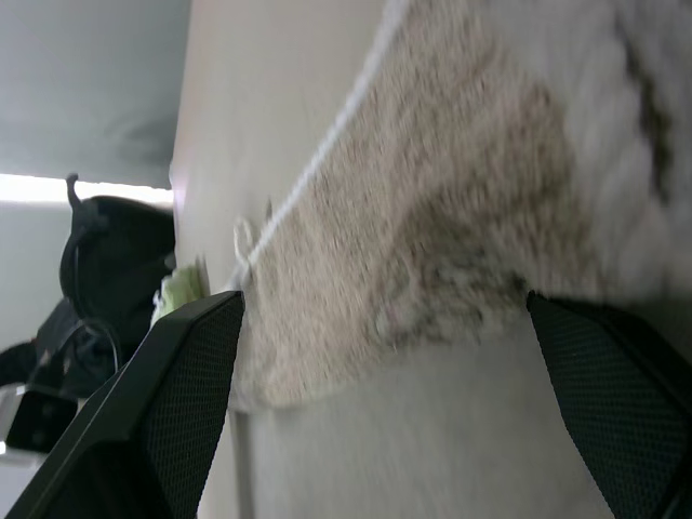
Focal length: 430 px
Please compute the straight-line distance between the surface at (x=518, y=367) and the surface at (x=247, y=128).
Roughly 0.305 metres.
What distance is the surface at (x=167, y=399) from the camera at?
0.061 metres from the camera.
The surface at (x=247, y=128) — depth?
It's about 0.353 metres away.
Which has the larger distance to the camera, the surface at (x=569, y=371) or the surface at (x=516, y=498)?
The surface at (x=516, y=498) is more distant.
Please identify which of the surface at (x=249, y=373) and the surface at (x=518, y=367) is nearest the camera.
The surface at (x=518, y=367), by the look of it.
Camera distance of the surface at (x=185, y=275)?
I'd estimate 0.560 metres.
